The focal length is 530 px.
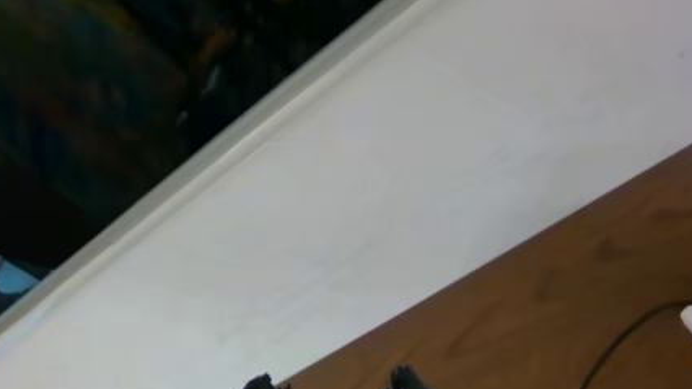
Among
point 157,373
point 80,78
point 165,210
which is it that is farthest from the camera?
point 80,78

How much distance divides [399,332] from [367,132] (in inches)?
12.65

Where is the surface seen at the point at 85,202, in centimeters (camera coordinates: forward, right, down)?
(166.2, -84.5, 2.6)

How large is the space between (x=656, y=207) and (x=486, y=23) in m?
0.319

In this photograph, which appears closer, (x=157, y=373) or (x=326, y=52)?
(x=326, y=52)

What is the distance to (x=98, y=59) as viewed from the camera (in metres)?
1.973

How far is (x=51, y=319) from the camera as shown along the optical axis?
0.710 m

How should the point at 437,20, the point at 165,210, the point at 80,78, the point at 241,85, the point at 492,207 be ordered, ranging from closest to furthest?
the point at 437,20 < the point at 165,210 < the point at 492,207 < the point at 80,78 < the point at 241,85

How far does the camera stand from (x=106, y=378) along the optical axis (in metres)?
0.791

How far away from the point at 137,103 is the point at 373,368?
166.3 cm

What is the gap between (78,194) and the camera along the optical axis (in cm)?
165.8

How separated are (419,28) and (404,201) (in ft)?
0.702

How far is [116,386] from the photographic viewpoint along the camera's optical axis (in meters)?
0.803

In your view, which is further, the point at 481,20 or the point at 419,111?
the point at 419,111

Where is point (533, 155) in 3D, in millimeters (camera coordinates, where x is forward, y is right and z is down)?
(667, 229, -47)

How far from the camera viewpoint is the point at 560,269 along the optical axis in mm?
685

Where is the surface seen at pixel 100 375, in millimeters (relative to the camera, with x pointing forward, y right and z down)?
(784, -382, 281)

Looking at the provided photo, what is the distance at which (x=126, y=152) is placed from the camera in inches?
75.47

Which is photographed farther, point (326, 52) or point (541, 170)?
point (541, 170)

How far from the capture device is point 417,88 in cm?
59.6

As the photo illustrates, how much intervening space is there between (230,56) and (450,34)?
1.682 meters

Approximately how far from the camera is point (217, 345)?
30.69 inches

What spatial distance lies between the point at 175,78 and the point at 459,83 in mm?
1889
